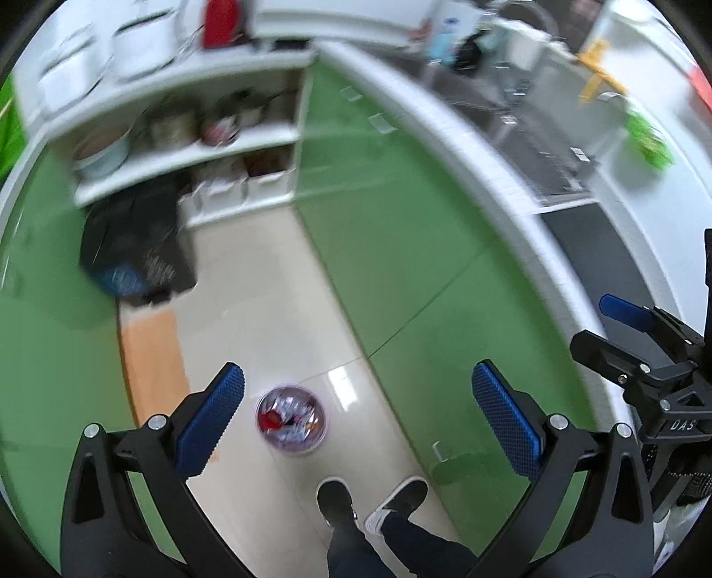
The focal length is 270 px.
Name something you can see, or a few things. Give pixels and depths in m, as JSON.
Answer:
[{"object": "small pink waste bin", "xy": [290, 420], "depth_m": 0.808}, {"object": "black two-part pedal bin", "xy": [134, 245], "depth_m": 0.631}, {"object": "orange mat", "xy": [151, 356], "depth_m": 0.819}]

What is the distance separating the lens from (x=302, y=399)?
83.2 centimetres

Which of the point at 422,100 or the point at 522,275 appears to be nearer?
the point at 522,275

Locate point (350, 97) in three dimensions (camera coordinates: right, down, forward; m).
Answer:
(-0.011, -0.452, 0.534)

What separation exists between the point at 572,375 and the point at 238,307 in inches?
41.52

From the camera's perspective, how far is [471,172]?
0.337 m

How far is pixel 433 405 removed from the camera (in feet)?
2.161

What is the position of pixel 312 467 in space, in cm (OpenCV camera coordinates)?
(-14.9, 62.0, 79.0)

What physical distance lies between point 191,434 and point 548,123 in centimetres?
97.0

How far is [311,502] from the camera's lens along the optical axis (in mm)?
723

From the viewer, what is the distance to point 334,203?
0.833 meters

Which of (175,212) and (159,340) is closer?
(175,212)

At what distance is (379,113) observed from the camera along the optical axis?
1.540 ft

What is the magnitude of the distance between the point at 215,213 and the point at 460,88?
1109 millimetres

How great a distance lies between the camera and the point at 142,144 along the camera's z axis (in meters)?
0.728

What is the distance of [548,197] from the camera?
358mm

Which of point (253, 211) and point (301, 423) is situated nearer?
point (301, 423)

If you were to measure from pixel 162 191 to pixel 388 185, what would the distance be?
0.791 meters
